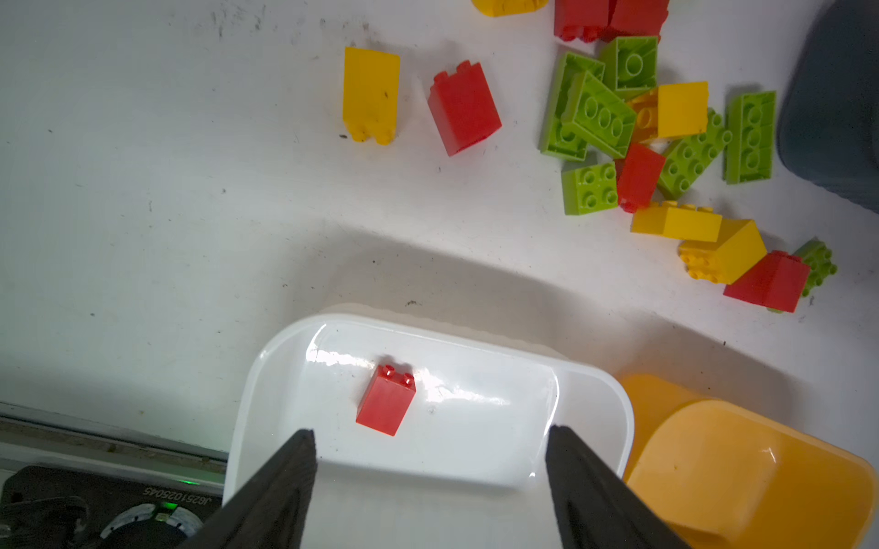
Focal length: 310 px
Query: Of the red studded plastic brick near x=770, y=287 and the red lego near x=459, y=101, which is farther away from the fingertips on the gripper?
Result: The red studded plastic brick
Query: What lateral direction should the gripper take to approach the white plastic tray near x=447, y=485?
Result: Right
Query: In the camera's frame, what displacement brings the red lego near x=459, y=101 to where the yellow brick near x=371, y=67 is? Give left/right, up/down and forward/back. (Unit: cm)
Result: Left 5.3 centimetres, then up 1.4 centimetres, then back 1.0 centimetres
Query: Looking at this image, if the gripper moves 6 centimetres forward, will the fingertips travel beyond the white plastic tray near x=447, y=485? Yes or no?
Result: No
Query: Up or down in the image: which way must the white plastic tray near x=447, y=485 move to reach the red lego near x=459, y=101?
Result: Up
